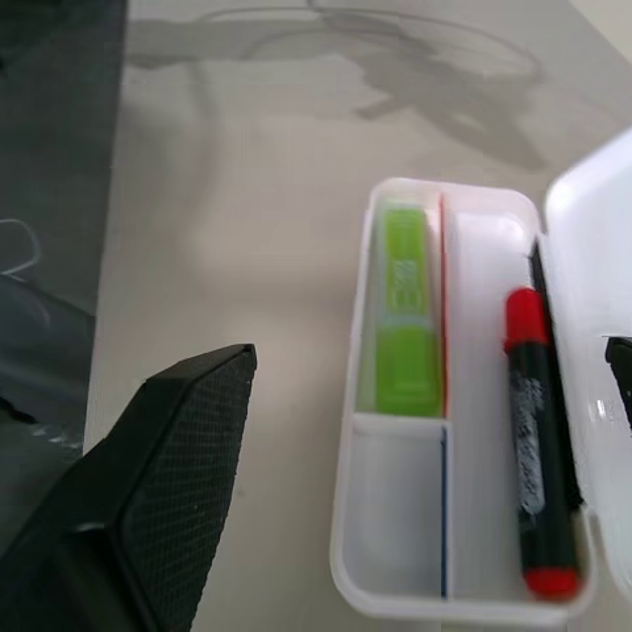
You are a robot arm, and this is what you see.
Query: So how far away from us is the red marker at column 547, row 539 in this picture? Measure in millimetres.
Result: Around 171 mm.
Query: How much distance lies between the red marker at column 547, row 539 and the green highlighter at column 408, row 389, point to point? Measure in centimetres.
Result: Around 7.3 cm.
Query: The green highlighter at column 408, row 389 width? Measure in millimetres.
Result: Around 24 mm.
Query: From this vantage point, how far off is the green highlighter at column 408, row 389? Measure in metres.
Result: Around 0.207 m.
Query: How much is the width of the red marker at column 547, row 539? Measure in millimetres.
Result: Around 16 mm.
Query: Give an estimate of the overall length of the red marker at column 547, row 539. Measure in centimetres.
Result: Around 12.4 cm.
